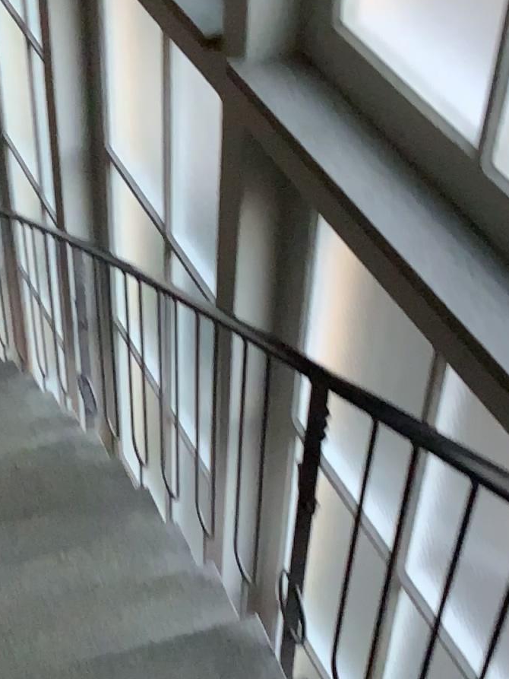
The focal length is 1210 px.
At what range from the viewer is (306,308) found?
129 inches

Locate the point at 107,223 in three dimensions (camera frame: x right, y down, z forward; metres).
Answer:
(-0.57, -0.45, 4.64)

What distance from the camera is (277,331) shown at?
339 centimetres

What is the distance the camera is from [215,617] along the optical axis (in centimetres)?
317

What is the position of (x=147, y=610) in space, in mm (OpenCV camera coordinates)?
(-291, 734, 3232)

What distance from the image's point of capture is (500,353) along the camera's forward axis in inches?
88.3

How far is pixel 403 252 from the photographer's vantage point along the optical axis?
248 cm

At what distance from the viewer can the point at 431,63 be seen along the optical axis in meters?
2.59

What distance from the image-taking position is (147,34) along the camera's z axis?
4.69 meters

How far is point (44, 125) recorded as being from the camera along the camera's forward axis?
191 inches

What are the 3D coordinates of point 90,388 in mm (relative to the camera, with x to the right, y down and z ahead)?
(-653, 195, 4769)

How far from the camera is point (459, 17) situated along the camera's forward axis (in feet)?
7.94
